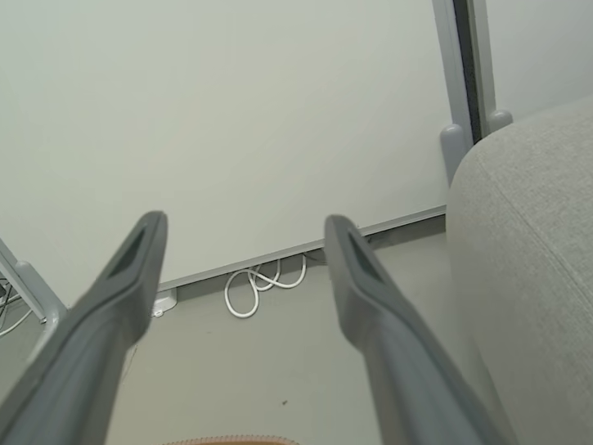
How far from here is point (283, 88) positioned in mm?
683

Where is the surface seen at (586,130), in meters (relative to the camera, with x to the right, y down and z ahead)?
(0.265, -0.085, 0.389)

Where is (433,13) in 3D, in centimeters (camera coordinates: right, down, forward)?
(21.1, -32.7, 63.3)

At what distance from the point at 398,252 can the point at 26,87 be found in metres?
0.793

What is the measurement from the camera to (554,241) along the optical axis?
318 millimetres

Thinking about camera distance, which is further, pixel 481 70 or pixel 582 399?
pixel 481 70

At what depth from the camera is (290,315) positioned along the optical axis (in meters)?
0.819

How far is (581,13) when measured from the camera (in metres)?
0.641

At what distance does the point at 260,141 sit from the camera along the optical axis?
73.2 centimetres

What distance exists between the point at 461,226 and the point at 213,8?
0.486 metres

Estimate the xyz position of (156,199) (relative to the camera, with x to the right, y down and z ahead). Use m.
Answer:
(-0.287, -0.047, 0.788)

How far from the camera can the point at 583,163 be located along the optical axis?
1.161ft

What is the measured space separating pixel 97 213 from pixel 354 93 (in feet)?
1.863

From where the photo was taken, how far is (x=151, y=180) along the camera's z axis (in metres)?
0.765

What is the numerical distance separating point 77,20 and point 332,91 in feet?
1.452

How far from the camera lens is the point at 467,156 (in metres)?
0.493

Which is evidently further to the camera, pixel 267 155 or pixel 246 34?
pixel 267 155

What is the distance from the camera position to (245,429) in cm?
64.1

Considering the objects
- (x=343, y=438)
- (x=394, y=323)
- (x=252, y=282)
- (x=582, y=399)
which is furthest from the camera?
(x=252, y=282)

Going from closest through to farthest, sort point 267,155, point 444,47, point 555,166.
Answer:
point 555,166 → point 444,47 → point 267,155

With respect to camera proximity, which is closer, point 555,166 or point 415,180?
point 555,166

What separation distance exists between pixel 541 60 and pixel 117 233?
0.854 m

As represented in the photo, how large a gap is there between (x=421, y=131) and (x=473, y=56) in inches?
5.65
